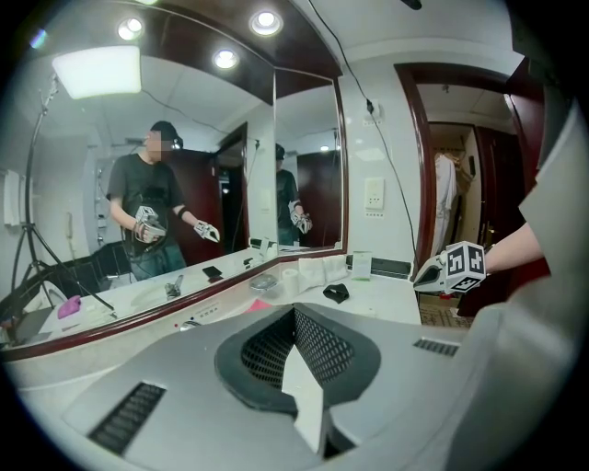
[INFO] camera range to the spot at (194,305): 33.7 centimetres
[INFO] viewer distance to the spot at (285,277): 53.0 centimetres
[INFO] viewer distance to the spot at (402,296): 46.1 centimetres
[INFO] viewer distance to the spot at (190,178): 133.8 centimetres
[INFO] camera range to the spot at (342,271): 68.3 centimetres
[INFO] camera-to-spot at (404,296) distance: 45.8 centimetres
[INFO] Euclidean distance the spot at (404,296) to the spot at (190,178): 205.9 centimetres
